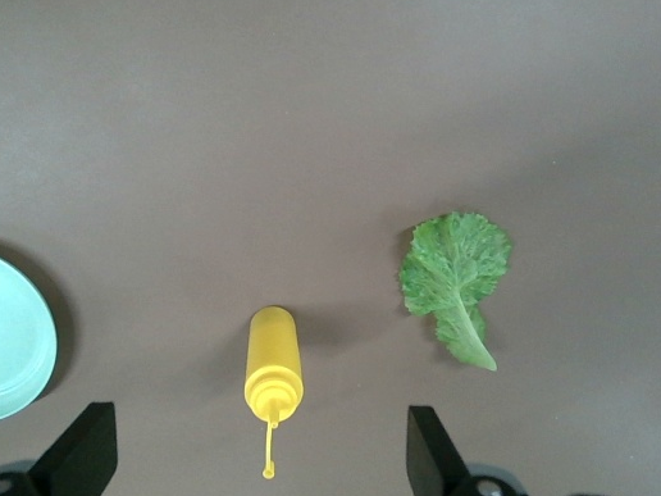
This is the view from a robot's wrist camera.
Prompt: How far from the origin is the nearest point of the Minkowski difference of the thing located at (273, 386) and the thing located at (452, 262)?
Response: about 12cm

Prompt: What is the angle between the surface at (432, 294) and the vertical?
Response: about 64 deg

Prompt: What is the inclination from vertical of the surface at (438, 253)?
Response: about 72 deg

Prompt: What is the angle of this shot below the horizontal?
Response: about 73 deg

